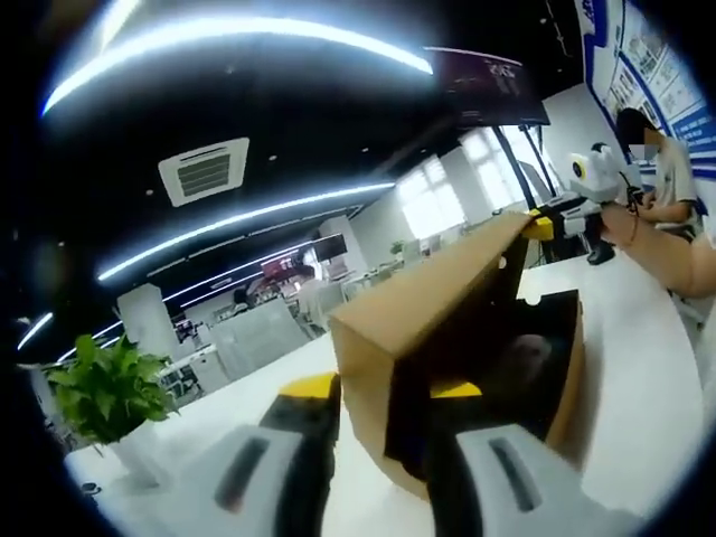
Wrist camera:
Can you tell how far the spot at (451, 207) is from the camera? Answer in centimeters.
482.6 cm

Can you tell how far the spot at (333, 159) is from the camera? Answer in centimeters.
333.7 cm

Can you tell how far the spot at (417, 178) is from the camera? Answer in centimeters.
517.1 cm

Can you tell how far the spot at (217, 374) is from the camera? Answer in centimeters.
215.0 cm

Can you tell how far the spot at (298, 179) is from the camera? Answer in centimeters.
341.5 cm

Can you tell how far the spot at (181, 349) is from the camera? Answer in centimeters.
320.5 cm

